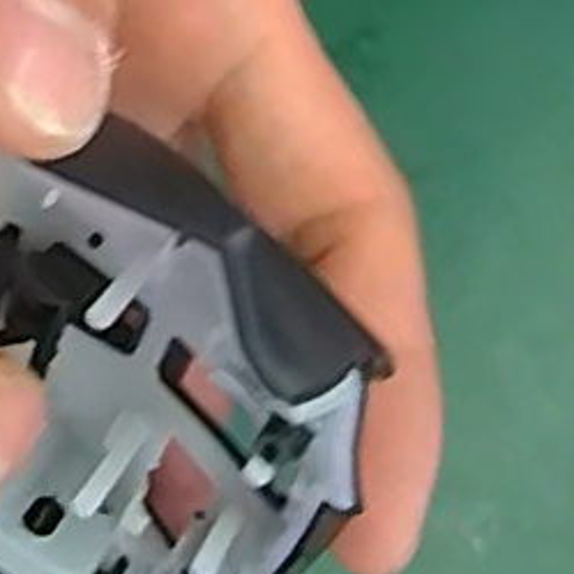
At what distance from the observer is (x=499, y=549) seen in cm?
30.5

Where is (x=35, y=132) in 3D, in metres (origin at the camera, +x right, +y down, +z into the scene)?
(-0.027, -0.016, 0.135)

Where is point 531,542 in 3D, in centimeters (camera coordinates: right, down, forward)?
(5.5, 5.8, 30.6)

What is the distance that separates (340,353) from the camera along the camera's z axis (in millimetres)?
154

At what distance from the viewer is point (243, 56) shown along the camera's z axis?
0.582ft

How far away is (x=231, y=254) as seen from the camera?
0.467ft

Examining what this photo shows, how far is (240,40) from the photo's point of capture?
0.18 m

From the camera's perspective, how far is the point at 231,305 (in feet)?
0.47

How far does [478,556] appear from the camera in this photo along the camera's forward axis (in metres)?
0.30

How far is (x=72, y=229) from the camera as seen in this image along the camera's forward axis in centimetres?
18.3

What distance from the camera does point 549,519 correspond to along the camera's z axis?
30.7 cm
